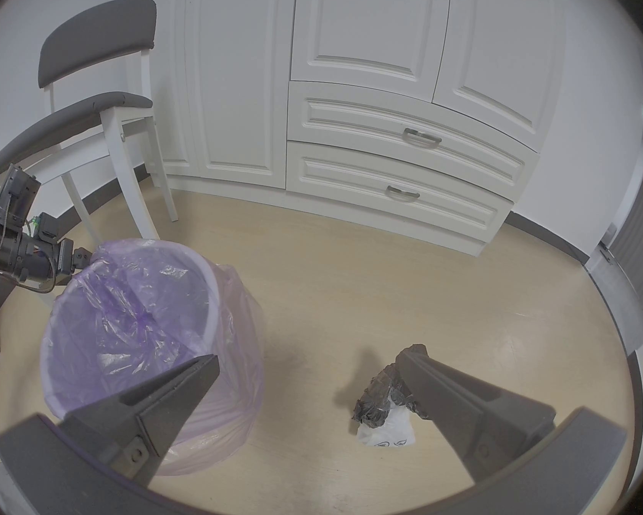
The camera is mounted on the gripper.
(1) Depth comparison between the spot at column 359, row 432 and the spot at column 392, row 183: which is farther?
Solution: The spot at column 392, row 183
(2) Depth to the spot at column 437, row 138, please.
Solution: About 466mm
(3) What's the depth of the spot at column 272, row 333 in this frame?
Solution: About 392mm
